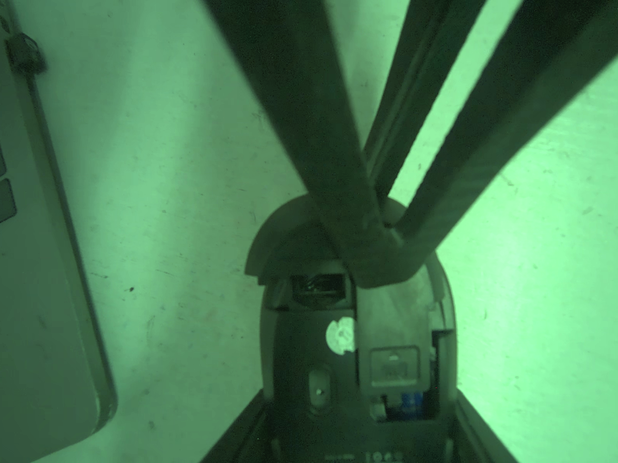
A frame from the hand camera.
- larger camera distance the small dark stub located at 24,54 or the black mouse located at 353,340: small dark stub
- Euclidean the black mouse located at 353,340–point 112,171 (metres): 0.127
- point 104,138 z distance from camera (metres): 0.128
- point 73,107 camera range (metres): 0.133
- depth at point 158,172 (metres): 0.122
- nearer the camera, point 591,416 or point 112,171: point 591,416
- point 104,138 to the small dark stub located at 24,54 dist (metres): 0.048
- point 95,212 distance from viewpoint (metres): 0.126
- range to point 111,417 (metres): 0.118
